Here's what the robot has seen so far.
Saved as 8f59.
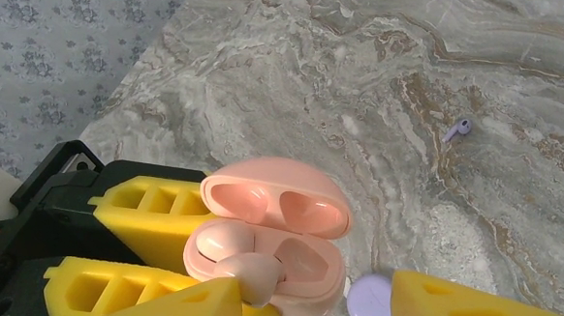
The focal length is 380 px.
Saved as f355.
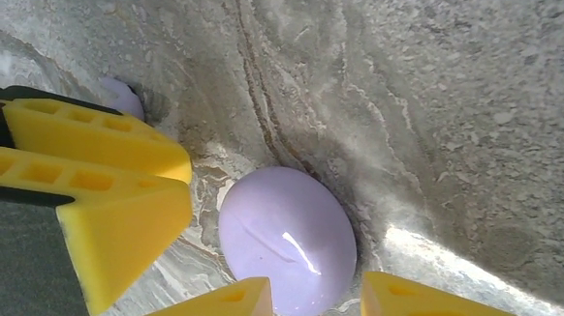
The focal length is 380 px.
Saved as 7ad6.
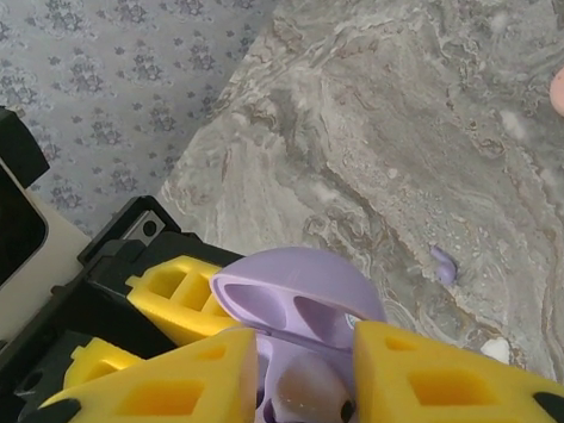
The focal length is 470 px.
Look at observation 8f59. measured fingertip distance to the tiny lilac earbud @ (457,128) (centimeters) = 33.2
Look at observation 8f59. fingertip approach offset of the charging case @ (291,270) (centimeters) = 1.5
